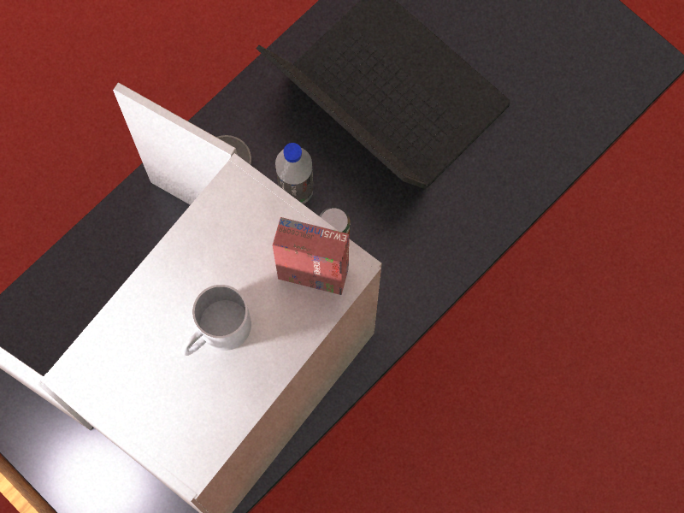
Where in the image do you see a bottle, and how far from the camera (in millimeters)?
(295, 172), 2282 millimeters

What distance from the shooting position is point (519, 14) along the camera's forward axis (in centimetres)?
252.7

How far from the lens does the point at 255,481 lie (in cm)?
227.9

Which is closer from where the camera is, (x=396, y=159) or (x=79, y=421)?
(x=79, y=421)

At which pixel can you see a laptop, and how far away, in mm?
(396,89), 2473 mm

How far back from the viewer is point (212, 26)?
11.603 feet

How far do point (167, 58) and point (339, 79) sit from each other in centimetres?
114.0

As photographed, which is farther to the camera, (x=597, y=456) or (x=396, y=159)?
(x=597, y=456)

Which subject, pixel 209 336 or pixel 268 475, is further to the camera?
pixel 268 475

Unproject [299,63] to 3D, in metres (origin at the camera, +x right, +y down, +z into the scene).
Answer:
(-0.077, -0.349, 2.487)

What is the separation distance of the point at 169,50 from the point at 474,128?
129.6 cm

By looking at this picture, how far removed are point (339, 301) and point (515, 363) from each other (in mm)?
1433

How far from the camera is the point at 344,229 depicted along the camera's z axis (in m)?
2.274

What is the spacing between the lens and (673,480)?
322.2cm

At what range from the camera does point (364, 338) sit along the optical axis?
229.6cm

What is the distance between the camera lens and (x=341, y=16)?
252.6 centimetres

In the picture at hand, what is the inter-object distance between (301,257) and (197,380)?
0.247m

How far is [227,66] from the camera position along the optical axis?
3507mm

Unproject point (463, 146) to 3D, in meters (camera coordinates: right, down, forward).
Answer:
(0.217, -0.195, 2.444)
